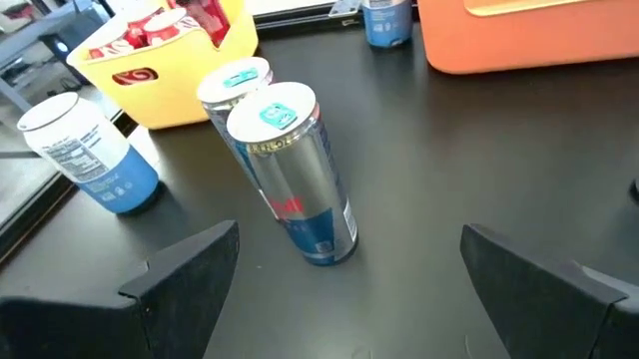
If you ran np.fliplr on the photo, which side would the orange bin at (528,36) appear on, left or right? Left.
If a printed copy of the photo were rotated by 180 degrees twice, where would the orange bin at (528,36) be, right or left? Right.
